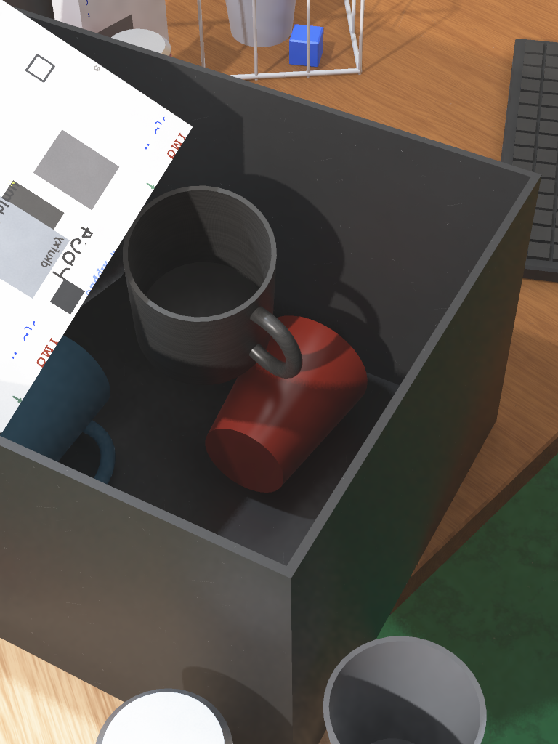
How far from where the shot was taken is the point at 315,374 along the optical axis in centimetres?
81.2

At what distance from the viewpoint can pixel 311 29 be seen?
115.1cm

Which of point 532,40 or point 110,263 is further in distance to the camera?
point 532,40

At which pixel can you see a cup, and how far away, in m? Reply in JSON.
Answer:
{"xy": [285, 409], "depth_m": 0.796}

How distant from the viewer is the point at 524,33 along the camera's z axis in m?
1.189

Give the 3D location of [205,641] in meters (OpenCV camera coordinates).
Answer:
(-0.037, 0.134, 0.631)

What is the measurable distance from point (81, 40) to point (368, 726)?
0.461 m

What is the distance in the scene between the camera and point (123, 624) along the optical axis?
0.667 meters

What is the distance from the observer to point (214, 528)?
2.695 ft

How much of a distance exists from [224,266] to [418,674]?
1.000 feet

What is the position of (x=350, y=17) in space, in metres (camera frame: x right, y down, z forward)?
(0.068, -0.335, 1.200)

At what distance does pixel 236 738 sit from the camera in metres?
0.699

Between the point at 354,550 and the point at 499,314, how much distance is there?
195 millimetres

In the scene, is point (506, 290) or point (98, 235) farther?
point (506, 290)

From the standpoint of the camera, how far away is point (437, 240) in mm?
784

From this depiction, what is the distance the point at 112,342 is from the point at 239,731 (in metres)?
0.339

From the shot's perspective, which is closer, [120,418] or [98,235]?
[98,235]

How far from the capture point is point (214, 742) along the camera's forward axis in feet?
1.964
